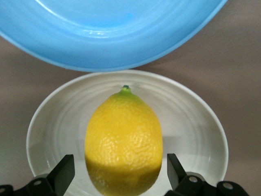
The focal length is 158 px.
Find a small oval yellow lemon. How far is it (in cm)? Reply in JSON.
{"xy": [123, 143], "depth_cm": 11.0}
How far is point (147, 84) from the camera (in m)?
0.134
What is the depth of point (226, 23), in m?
0.119
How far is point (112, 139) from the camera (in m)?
0.111
